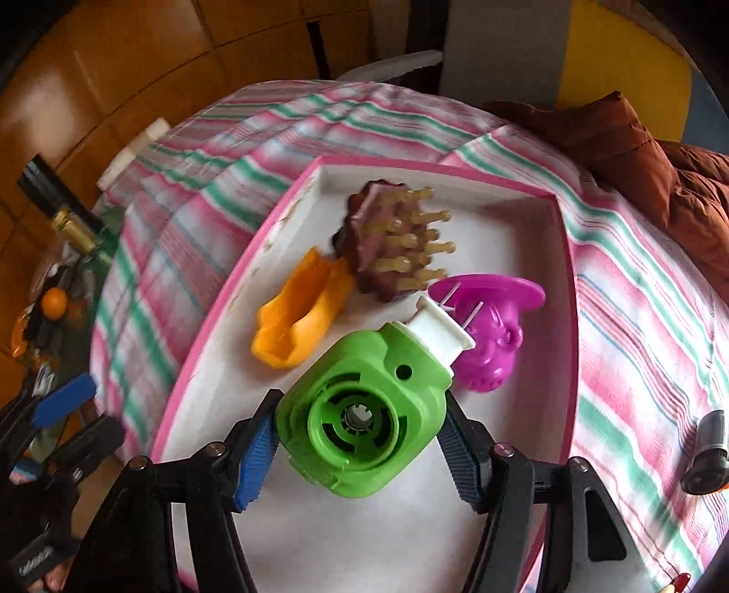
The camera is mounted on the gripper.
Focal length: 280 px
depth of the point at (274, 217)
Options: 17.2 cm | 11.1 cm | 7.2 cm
17.2 cm
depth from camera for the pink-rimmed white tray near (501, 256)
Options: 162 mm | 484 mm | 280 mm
162 mm
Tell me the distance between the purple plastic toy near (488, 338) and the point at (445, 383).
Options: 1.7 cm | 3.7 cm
3.7 cm
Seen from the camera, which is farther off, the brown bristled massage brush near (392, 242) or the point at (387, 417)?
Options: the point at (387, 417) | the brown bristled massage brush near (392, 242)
the brown bristled massage brush near (392, 242)
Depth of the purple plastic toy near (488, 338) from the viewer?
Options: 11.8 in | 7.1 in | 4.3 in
4.3 in
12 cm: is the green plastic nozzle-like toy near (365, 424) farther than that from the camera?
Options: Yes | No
No
